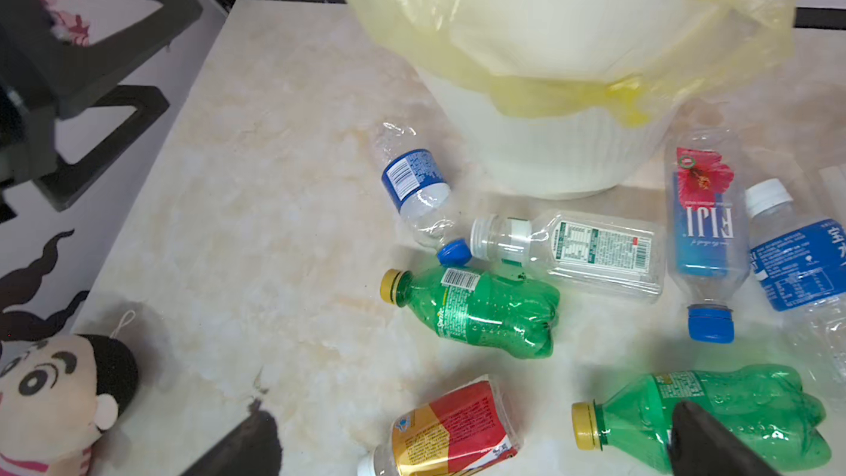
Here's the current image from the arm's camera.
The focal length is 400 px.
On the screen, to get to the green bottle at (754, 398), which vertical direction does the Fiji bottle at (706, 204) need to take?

down

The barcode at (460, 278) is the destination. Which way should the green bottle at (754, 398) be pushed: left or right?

left

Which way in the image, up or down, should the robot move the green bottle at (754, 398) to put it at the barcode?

up

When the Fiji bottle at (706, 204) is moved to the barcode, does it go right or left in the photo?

left

